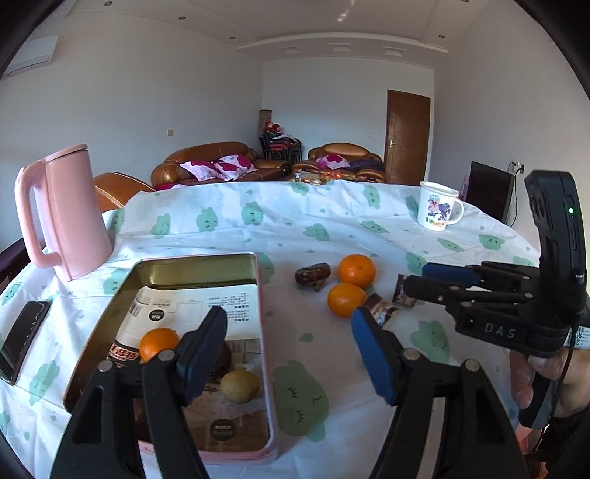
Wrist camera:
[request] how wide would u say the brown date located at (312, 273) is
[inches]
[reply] 1.6 inches
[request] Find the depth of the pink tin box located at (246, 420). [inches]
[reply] 4.9 inches
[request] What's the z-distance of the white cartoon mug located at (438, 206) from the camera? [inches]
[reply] 15.9 inches
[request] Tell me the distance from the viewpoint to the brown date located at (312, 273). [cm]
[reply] 25.0 centimetres
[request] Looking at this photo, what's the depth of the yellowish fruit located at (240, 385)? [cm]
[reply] 13.0 centimetres
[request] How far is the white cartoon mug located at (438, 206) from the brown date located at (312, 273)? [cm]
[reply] 35.9 centimetres
